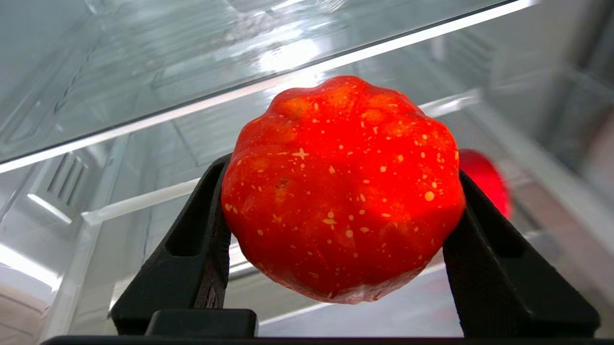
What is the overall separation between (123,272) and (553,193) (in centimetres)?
43.9

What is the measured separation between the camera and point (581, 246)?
0.857 ft

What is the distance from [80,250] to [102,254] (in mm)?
22

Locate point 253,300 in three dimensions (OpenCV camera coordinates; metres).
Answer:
(-0.060, 0.142, 0.348)

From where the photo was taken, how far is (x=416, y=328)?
0.50m

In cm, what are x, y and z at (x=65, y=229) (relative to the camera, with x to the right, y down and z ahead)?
(-24.3, 5.6, 31.1)

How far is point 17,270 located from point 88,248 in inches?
2.35

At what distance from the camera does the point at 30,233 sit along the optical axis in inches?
11.58

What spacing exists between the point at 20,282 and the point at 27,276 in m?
0.01

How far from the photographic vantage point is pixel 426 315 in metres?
0.47

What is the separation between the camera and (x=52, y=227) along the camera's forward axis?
11.91 inches

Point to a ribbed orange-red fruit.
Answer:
[343,189]

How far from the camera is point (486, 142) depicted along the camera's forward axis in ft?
1.10

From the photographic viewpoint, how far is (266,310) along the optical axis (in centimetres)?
34.2

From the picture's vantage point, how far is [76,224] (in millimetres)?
315
